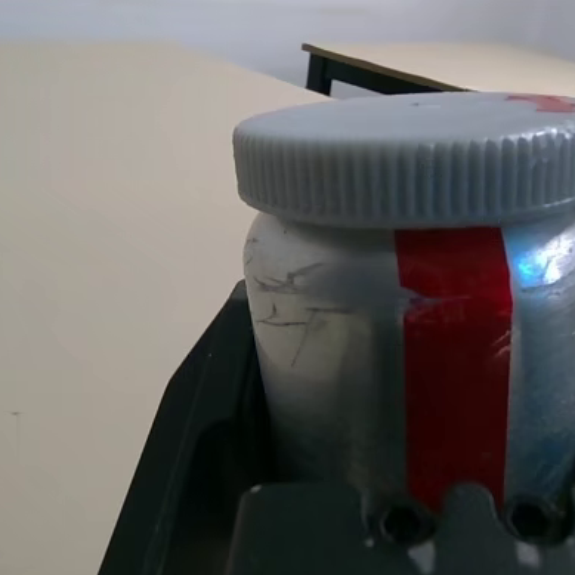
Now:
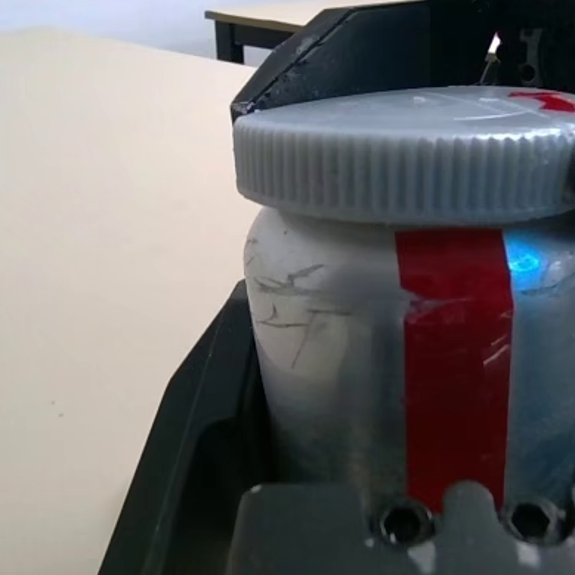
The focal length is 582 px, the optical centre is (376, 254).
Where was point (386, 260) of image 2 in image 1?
moved
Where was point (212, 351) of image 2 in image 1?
on the gripper
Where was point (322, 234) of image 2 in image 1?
moved
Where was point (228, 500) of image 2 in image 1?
on the gripper
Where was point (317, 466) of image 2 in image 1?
on the gripper
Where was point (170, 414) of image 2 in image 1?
on the gripper
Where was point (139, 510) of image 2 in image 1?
on the gripper
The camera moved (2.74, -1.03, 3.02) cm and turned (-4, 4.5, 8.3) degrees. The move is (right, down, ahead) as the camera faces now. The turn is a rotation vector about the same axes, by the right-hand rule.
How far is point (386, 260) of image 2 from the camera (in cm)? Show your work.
Same point in image 1: it moved, so can't triangulate
Estimated depth: about 7.1 cm
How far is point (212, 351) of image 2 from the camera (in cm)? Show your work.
Same point in image 1: it moves with the camera, so can't triangulate
Estimated depth: about 9.0 cm
